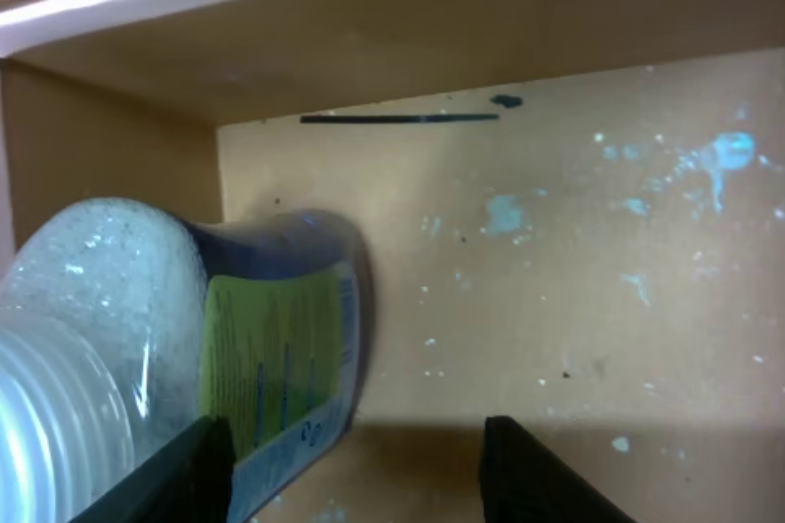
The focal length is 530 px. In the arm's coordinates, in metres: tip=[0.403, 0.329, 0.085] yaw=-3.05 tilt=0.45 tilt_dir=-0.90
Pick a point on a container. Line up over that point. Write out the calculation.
Container: pixel (642, 325)
Where the gripper would land: (417, 339)
Error right in the picture ≈ 0.070 m
Error up in the picture ≈ 0.009 m
Picture right, in the arm's axes = (cos(yaw), sin(yaw)) = (cos(-3.05), sin(-3.05)) = (-0.996, -0.091)
Picture up, in the arm's axes = (-sin(yaw), cos(yaw)) = (0.091, -0.996)
Move = error right * picture right + error up * picture up = 0.070 * (-0.996, -0.091) + 0.009 * (0.091, -0.996) = (-0.069, -0.015) m
Target = tip + move = (0.403, 0.329) + (-0.069, -0.015) = (0.334, 0.314) m
Length of the move = sqrt((-0.069)^2 + (-0.015)^2) = 0.071 m
Lined up to begin with (within 0.02 m)? 0.071 >= 0.02, so no
